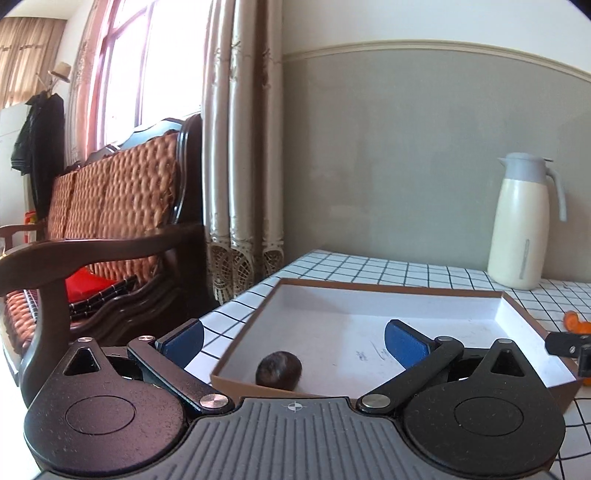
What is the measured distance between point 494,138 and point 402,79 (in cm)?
26.5

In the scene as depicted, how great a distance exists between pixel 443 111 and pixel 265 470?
0.713 meters

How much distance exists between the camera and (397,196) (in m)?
0.626

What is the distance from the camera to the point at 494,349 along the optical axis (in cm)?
7.6

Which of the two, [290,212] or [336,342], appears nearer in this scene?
[336,342]

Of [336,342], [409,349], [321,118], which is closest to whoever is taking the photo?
[409,349]

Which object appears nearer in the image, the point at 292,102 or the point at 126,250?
the point at 126,250

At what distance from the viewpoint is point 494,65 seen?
42.1 centimetres

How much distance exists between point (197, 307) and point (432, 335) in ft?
2.124

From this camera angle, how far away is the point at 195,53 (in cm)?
91.0

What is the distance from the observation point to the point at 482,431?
0.137 ft

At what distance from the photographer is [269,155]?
0.651 m

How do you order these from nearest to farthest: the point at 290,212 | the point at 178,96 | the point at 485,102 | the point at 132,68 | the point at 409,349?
the point at 409,349
the point at 485,102
the point at 290,212
the point at 178,96
the point at 132,68

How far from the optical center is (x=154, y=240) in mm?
593

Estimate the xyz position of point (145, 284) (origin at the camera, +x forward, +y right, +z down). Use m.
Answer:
(0.674, -0.407, 0.080)

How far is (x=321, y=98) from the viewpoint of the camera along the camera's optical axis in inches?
25.48

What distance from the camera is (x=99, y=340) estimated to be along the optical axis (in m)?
0.498

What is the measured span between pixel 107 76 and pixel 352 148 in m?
1.843

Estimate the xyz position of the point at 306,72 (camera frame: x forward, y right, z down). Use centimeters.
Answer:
(64.5, 3.1, -50.5)

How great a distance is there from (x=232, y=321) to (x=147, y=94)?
4.471 ft

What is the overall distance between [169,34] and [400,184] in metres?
1.341

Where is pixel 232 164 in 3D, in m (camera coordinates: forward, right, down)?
(0.623, -0.148, -0.215)
